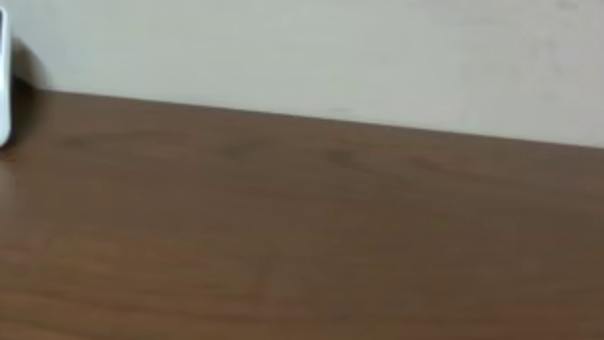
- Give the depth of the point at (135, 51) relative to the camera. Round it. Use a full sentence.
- The camera is separated from the point at (135, 51) by 0.58 m.
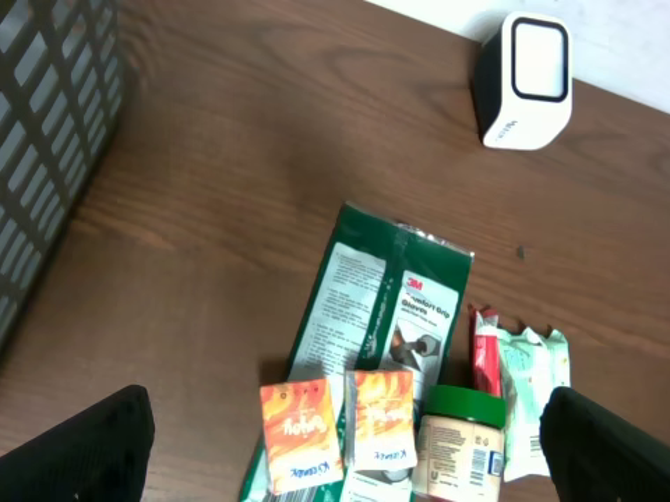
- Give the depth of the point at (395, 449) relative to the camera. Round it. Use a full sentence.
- The camera is separated from the point at (395, 449) by 0.35 m.
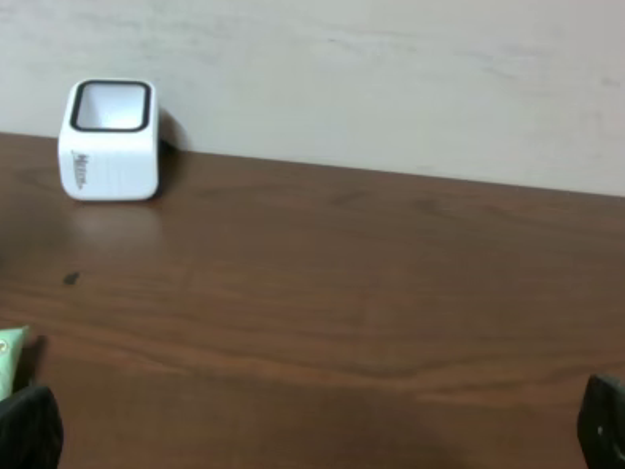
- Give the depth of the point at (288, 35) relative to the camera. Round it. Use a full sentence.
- The camera is separated from the point at (288, 35) by 0.55 m.
